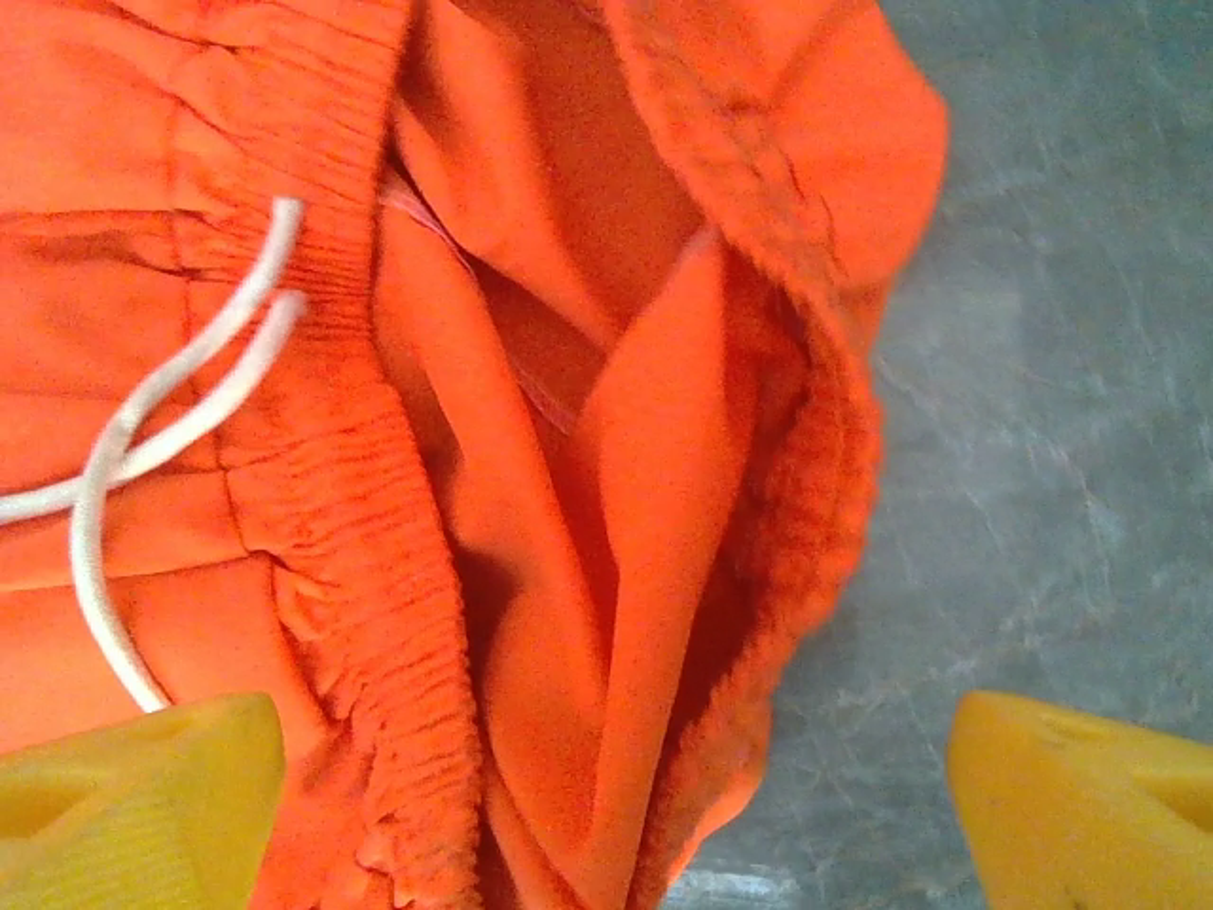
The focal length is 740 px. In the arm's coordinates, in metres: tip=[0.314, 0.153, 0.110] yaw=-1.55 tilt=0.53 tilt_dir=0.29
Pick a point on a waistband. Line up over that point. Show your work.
Waistband: at (361, 569)
Going straight down, the gripper lands at: (653, 648)
Gap right in the picture: about -0.063 m
Gap up in the picture: about 0.012 m
Picture right, in the arm's axes = (cos(yaw), sin(yaw)) = (cos(-1.55), sin(-1.55)) = (0.021, -1.000)
Picture up, in the arm's axes = (-sin(yaw), cos(yaw)) = (1.000, 0.021)
Move = gap right * picture right + gap up * picture up = -0.063 * (0.021, -1.000) + 0.012 * (1.000, 0.021) = (0.011, 0.063) m
New position = tip + move = (0.314, 0.153) + (0.011, 0.063) = (0.325, 0.216) m
Length of the move = sqrt(0.011^2 + 0.063^2) = 0.064 m
Lined up before the move (within 0.02 m)? 0.064 >= 0.02, so no
